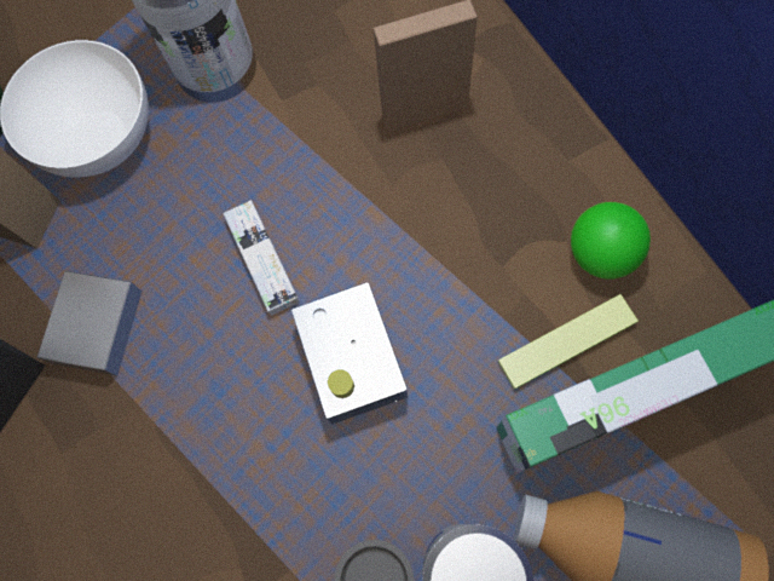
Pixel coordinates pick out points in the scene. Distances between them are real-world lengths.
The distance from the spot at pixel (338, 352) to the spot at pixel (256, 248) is 10 cm.
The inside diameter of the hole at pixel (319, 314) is 1 cm.
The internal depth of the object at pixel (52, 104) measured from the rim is 5 cm.
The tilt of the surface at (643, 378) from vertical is 90°.
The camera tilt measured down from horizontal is 73°.
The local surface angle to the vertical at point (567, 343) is 90°.
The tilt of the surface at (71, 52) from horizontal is 84°.
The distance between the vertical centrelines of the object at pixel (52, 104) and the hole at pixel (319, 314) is 24 cm.
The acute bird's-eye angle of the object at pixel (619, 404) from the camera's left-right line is 23°.
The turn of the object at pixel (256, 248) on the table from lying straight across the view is 64°.
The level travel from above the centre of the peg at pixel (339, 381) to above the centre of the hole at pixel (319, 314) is 5 cm.
